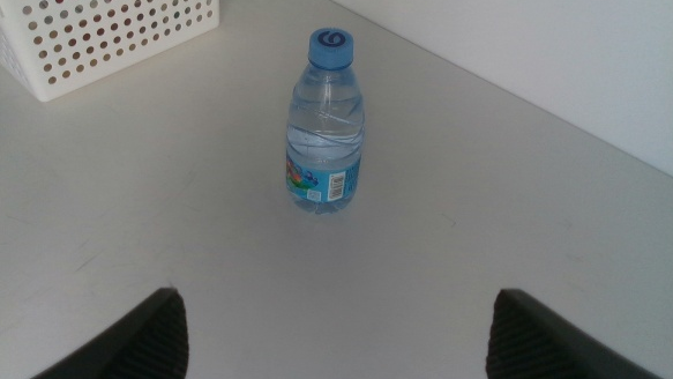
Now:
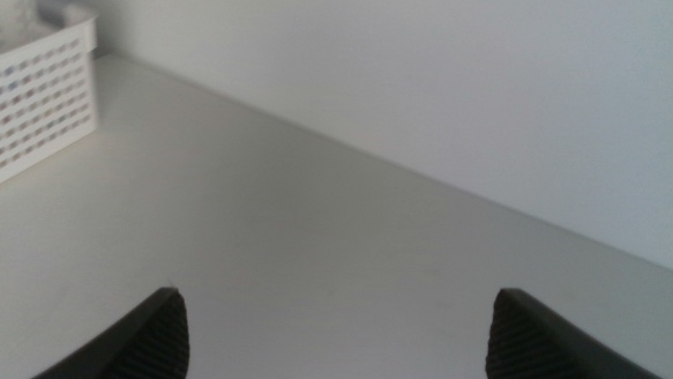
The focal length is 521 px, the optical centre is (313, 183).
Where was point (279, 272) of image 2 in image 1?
[413, 194]
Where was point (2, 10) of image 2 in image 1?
out of view
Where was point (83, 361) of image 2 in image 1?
on the gripper
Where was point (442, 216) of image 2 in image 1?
[599, 164]
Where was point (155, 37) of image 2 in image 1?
out of view
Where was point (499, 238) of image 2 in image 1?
[663, 198]
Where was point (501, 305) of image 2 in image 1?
on the gripper
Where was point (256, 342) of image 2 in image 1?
[385, 260]
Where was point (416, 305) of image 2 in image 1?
[559, 254]
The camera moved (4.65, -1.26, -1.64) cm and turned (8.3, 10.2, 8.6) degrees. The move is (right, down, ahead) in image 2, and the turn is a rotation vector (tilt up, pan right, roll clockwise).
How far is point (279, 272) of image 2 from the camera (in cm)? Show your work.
Match in image 1: (413, 194)
Lens distortion: small
With the camera's turn undone = (413, 194) rotated by (-8.3, -10.2, -8.6) degrees = (326, 261)
Disparity in x = 326 − 279 = 47 px
Pixels from centre = 326 − 313 = 13 px
Depth = (focal length × move right − pixels from centre × move ahead) / disparity = (521 × 4.65 − 13 × (-1.64)) / 47 = (2422.65 − (-21.32)) / 47 = 2443.97 / 47 = 52.0 cm
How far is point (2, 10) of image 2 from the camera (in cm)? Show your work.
Match in image 1: out of view, so can't triangulate
Depth by eye ≈ 65.8 cm
